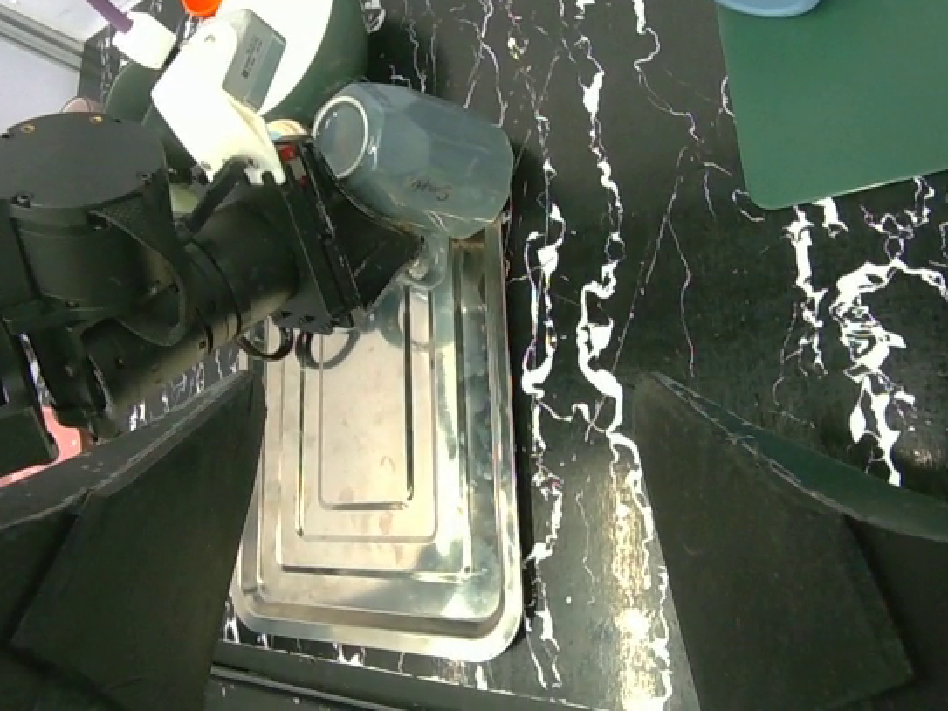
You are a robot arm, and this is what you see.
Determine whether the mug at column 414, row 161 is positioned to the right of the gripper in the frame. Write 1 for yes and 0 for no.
0
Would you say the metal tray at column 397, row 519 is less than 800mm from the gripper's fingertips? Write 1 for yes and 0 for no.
1
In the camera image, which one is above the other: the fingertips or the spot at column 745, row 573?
the fingertips
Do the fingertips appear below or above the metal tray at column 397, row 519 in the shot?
above
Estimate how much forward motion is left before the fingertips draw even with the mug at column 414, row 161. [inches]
8.6
